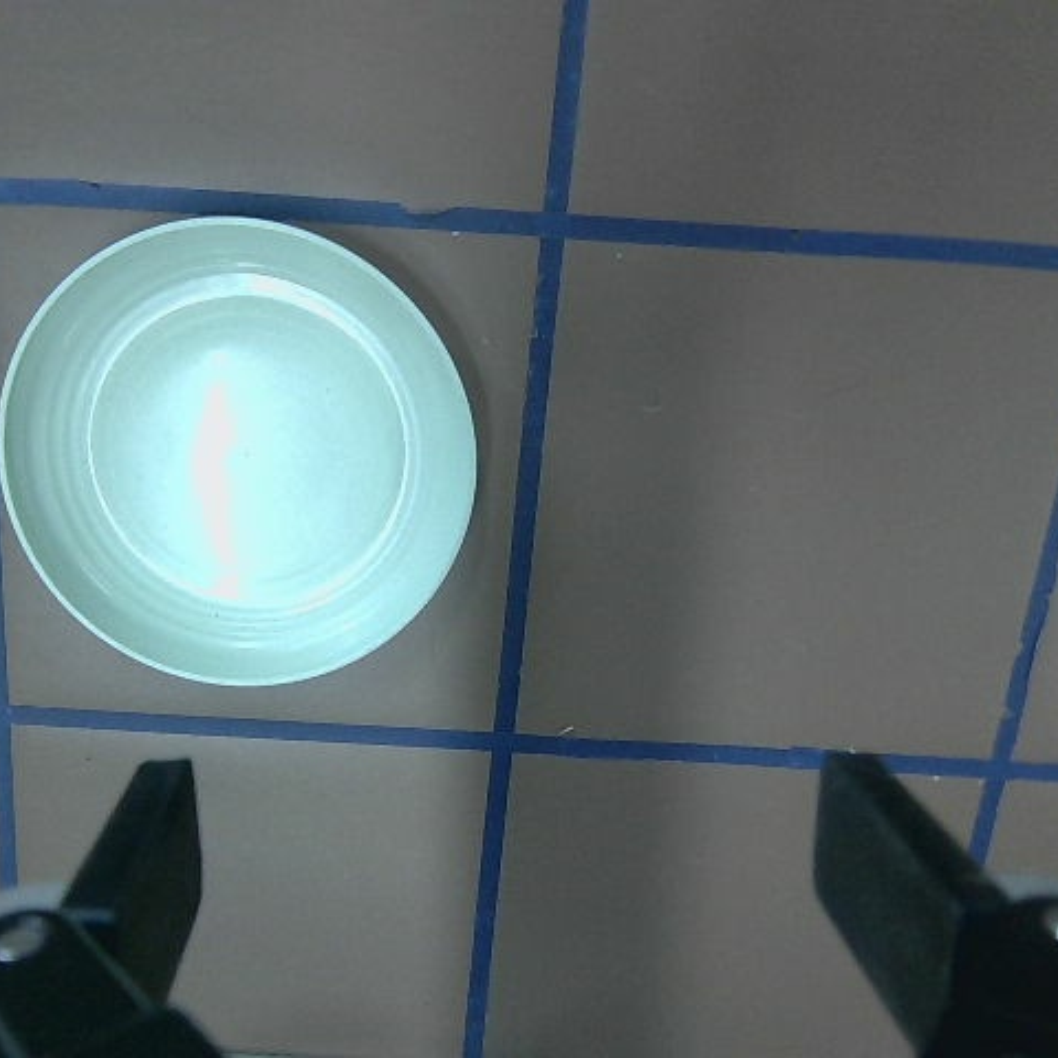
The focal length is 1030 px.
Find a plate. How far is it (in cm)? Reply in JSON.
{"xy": [241, 463], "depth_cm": 44.4}
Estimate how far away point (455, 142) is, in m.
0.415
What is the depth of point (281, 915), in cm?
51.6
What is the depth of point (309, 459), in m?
0.444
